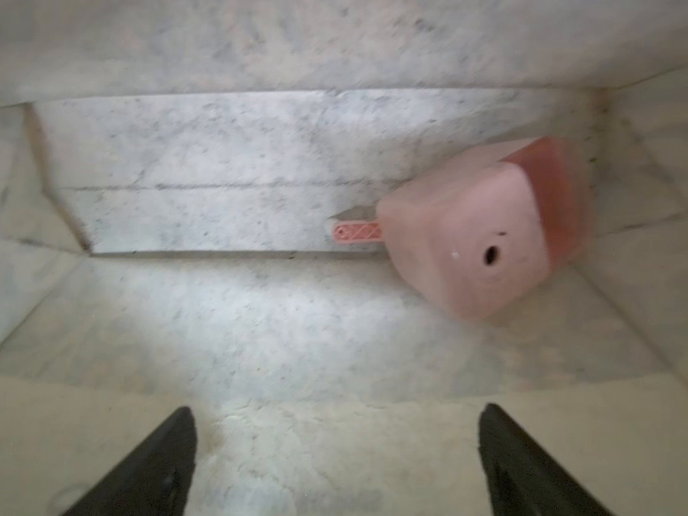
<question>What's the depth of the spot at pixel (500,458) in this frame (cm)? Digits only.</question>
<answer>9.0</answer>
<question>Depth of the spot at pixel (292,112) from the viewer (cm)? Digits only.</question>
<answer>17.0</answer>
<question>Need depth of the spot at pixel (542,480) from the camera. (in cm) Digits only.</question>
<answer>7.3</answer>
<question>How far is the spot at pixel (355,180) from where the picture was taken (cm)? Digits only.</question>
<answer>18.9</answer>
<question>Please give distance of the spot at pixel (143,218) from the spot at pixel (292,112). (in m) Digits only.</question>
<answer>0.117</answer>
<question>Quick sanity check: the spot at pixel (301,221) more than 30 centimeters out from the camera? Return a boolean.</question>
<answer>False</answer>
